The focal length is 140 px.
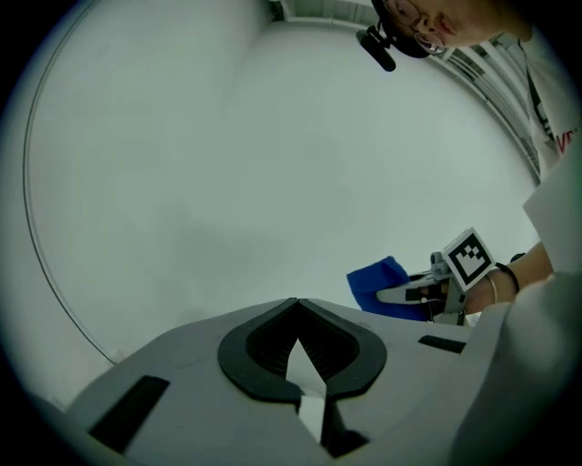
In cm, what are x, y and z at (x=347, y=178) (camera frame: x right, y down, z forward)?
(25.4, -25.2, 59.8)

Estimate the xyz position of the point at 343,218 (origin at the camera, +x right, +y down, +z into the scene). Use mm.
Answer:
(231, -63, 619)

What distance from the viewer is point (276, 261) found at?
2.209 ft

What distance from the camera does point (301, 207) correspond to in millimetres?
633

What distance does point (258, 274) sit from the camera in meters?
0.69

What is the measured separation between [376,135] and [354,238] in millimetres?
548

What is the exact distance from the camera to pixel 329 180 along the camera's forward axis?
0.61 m

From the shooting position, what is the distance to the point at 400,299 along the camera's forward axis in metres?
0.17

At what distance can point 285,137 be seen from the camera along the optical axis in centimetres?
60.2

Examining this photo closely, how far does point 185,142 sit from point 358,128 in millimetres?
837

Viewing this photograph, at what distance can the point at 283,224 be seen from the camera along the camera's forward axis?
0.65 meters

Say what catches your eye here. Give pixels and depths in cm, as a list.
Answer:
- blue cloth (381, 284): 20.0 cm

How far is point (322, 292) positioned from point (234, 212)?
61.3 cm

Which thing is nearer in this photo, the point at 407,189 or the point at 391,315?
the point at 391,315

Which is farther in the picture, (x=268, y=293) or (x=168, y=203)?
(x=268, y=293)

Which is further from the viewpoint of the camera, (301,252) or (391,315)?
(301,252)

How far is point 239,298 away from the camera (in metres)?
0.71

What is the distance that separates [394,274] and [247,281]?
0.68 m
